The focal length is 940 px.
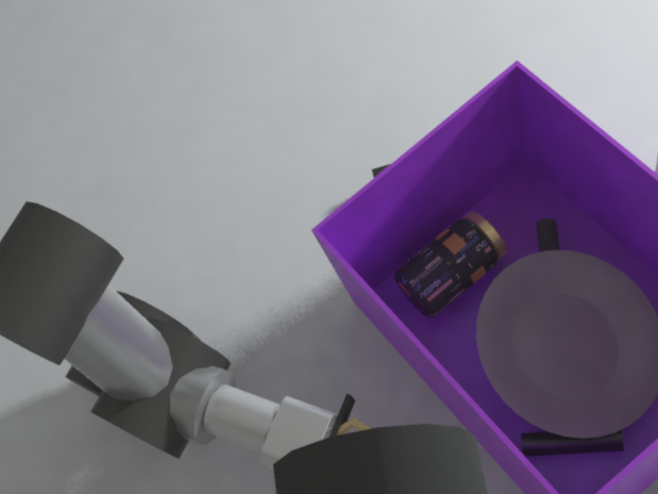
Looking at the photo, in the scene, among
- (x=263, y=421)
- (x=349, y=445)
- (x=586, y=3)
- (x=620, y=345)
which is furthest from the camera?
(x=586, y=3)

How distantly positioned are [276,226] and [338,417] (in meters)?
0.391

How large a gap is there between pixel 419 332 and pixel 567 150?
28.6 centimetres

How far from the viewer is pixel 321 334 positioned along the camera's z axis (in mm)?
1206

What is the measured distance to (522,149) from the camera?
3.947 feet

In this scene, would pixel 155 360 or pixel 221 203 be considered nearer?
pixel 155 360

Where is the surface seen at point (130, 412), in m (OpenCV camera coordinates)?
(-0.207, 0.172, 0.976)

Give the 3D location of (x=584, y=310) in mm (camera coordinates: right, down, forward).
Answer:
(302, 75, 1108)

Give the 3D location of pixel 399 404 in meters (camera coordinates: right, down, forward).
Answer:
(0.086, 0.191, 1.144)

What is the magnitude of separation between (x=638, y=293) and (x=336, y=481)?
888mm

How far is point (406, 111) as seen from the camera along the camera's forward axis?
4.316ft

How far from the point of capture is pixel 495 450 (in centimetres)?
99.8

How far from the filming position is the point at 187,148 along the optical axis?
1.379 metres

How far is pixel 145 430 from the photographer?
97.4 centimetres

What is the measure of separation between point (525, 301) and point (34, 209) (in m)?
0.565

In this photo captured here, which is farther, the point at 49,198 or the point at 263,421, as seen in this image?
the point at 49,198

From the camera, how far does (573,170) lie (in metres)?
1.120

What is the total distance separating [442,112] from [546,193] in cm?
19.3

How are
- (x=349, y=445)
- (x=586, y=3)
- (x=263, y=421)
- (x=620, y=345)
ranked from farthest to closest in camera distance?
(x=586, y=3), (x=620, y=345), (x=263, y=421), (x=349, y=445)

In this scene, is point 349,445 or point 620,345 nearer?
point 349,445

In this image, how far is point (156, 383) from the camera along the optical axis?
97.9 centimetres

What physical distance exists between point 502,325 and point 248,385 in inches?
13.27

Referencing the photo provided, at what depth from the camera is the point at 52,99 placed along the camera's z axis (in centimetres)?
148.2
